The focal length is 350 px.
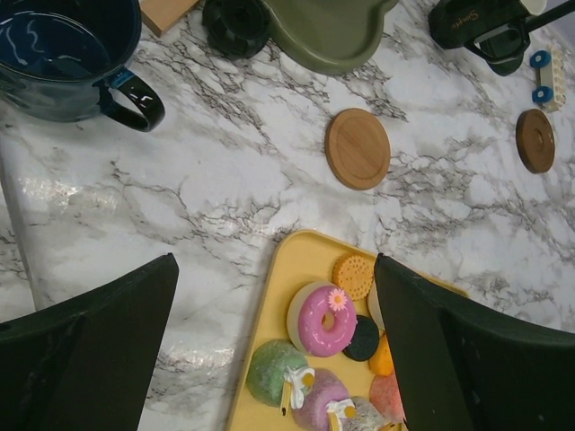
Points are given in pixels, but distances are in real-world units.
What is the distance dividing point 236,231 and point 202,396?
14.1 cm

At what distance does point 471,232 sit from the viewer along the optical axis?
0.492 meters

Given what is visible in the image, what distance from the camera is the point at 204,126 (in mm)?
304

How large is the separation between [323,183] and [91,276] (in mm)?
226

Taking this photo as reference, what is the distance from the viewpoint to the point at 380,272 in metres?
0.141

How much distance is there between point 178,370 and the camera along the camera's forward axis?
11.05 inches

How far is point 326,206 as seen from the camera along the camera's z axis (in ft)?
1.201

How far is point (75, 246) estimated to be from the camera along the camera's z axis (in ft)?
0.819

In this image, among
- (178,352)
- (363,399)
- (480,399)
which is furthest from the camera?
(363,399)

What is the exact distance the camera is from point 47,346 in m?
0.070

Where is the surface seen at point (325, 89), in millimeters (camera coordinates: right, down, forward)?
(38, -139, 375)

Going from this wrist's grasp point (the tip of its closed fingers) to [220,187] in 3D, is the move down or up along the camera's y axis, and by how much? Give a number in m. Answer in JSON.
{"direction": "up", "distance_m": 0.047}

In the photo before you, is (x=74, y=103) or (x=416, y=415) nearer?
(x=416, y=415)

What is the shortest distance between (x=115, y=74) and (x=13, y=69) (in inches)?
1.80

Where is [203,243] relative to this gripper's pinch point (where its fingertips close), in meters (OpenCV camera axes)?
(-0.067, 0.002, 0.148)

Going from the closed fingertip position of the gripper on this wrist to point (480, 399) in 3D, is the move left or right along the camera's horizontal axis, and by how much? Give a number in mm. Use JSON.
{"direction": "right", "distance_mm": 44}

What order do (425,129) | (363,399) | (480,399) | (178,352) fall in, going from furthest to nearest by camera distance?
1. (425,129)
2. (363,399)
3. (178,352)
4. (480,399)

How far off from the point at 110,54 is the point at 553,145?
0.703m

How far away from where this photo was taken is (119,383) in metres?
0.100

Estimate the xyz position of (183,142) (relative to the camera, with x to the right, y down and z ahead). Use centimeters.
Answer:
(-8.9, -6.5, 29.4)

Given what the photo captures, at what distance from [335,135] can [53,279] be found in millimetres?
279

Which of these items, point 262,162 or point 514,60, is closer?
point 262,162

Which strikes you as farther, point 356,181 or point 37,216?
point 356,181

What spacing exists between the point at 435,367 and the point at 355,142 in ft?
1.049

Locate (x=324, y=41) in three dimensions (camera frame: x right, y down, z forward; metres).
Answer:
(0.036, -0.185, 0.364)

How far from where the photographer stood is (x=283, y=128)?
34.4 cm

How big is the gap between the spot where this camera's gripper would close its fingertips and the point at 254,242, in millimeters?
174
